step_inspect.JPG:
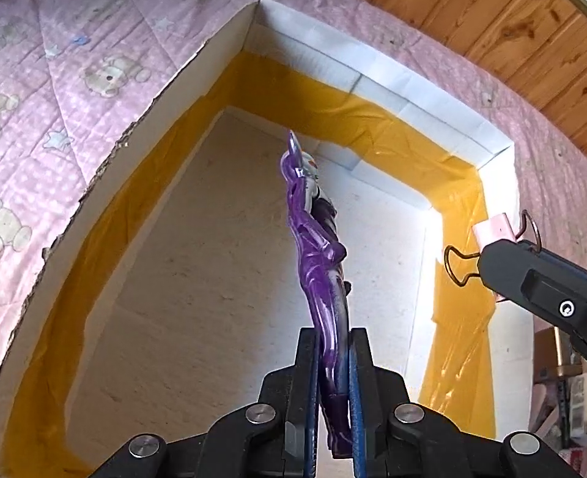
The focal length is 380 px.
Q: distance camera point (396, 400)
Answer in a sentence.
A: In this image, the depth of point (396, 400) is roughly 8.5 cm.
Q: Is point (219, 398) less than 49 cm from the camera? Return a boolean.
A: true
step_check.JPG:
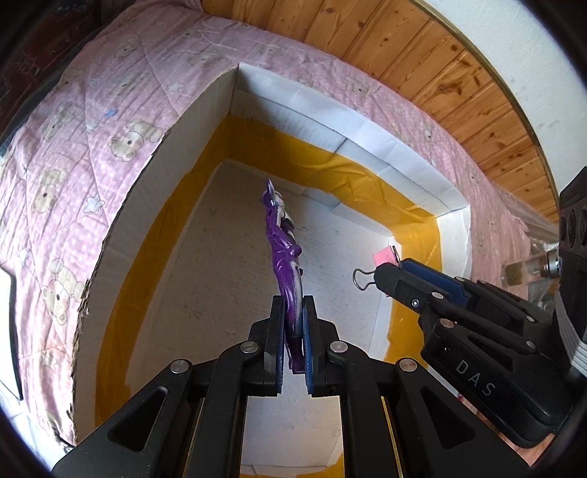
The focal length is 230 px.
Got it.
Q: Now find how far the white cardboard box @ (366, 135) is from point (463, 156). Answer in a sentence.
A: A string stretched from point (463, 156) to the white cardboard box @ (366, 135) would measure 50.0 cm.
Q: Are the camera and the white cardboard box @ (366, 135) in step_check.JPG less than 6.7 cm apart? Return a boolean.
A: false
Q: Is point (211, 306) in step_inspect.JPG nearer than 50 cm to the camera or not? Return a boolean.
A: true
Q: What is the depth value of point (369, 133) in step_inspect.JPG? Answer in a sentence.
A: From where the picture was taken, point (369, 133) in step_inspect.JPG is about 29.6 cm away.
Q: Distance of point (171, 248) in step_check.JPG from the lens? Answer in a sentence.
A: From where the picture was taken, point (171, 248) in step_check.JPG is about 16.0 cm away.
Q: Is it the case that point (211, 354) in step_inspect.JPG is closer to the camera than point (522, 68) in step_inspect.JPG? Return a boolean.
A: true
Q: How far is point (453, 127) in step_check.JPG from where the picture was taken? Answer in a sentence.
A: The photo places point (453, 127) in step_check.JPG at a depth of 39.7 cm.
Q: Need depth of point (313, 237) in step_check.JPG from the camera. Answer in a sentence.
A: The photo places point (313, 237) in step_check.JPG at a depth of 23.2 cm.
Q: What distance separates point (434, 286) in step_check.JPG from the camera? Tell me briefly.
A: The depth of point (434, 286) in step_check.JPG is 10.7 cm.
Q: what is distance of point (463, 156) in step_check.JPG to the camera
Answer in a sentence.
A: Measured from the camera, point (463, 156) in step_check.JPG is 42.0 cm away.
